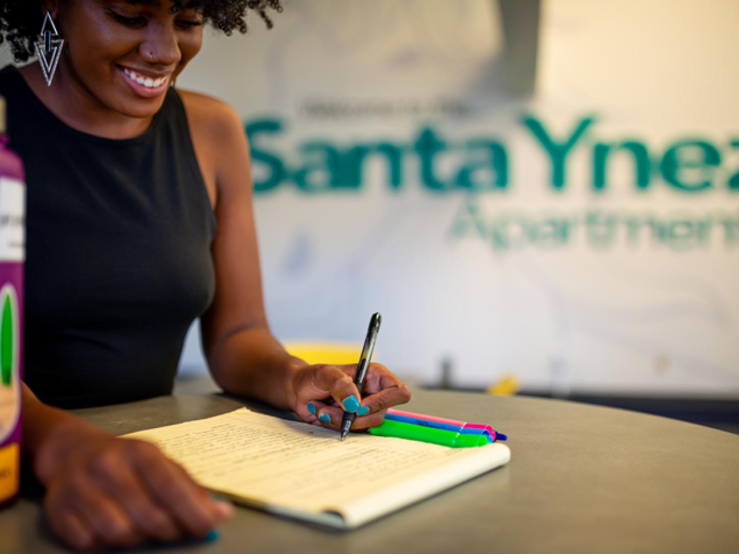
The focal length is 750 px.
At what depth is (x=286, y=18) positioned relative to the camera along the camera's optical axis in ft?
13.4

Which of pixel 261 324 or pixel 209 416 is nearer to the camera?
pixel 209 416

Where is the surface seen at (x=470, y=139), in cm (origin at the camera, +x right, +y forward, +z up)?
(53, 393, 72)

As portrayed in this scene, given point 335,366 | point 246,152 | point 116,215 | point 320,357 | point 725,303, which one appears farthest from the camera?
point 725,303

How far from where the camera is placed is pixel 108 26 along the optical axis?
101cm

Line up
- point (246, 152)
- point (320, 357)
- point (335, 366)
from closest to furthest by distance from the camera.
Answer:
point (335, 366) → point (246, 152) → point (320, 357)

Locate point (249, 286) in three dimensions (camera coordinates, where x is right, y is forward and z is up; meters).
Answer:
(-0.22, 1.36, -0.02)

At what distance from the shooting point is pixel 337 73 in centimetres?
405

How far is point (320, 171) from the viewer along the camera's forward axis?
4058 mm

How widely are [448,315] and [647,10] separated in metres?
1.85

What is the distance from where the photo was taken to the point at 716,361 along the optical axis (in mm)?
3769

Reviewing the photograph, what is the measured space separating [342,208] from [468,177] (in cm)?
69

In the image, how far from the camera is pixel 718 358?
12.4 ft

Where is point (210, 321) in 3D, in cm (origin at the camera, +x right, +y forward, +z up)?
(-29, 137, -8)

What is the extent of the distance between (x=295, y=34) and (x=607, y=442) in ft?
11.9

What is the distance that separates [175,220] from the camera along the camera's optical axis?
1.23m

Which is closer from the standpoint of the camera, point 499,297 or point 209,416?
point 209,416

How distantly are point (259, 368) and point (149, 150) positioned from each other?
1.38 ft

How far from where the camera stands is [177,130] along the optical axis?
4.28 ft

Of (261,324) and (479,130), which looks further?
(479,130)

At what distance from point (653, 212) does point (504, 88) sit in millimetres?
998

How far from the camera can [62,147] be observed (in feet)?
3.74

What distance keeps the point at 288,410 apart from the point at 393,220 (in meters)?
3.00
